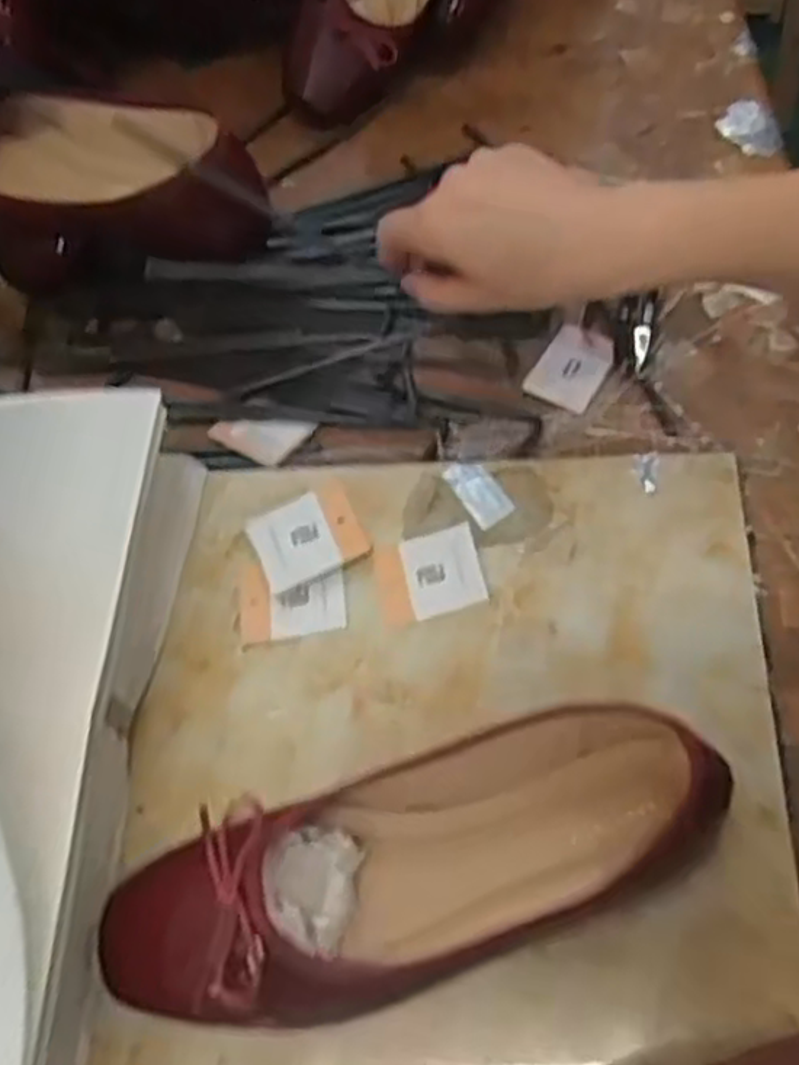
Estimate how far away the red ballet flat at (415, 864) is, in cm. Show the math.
Edge pixels: (101, 975), (733, 780)
True size ~ 25.9 cm
Size in the image = sqrt((733 - 101)**2 + (975 - 780)**2) = 661 px
Focal length ~ 980 px
Depth = focal length * true size / size in the image = 980 * 25.9 / 661 = 38.4 cm
